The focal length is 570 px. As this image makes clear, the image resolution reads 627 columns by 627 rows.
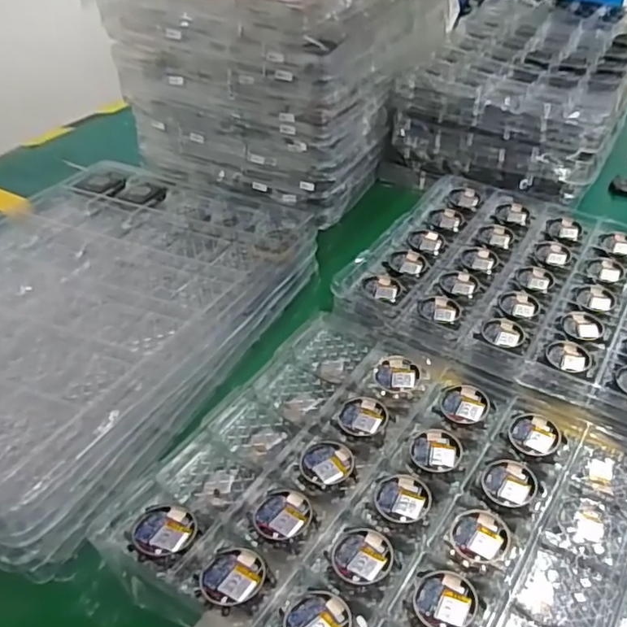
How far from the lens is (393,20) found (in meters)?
0.803

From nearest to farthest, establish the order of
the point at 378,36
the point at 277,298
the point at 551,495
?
the point at 551,495
the point at 277,298
the point at 378,36

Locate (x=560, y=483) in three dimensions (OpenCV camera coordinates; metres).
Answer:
(0.208, 0.142, 0.439)

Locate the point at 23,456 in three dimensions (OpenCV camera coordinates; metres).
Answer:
(-0.195, 0.102, 0.416)

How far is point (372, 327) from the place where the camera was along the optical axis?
63.2cm

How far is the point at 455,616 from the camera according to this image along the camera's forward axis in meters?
0.353

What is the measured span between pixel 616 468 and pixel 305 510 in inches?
10.67

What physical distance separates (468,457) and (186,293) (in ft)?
1.031

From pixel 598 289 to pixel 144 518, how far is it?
519 mm

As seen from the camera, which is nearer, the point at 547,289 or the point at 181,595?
the point at 181,595

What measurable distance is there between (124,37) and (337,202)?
0.315 metres

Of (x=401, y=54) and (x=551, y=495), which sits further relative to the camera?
(x=401, y=54)

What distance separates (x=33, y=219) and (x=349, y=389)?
1.363ft

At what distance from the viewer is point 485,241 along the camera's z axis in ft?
2.290

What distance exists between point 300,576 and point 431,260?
40.4cm

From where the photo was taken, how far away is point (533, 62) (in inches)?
37.37

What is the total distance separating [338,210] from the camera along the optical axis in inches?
32.69

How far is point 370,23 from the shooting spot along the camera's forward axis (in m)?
0.750

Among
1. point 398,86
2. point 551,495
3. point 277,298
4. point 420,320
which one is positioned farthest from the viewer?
point 398,86

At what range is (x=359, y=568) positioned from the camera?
1.275 ft

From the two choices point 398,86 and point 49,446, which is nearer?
point 49,446

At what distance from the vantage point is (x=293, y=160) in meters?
0.790

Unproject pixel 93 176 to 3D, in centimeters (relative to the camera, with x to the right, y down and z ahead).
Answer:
(-25.7, -15.6, 77.9)
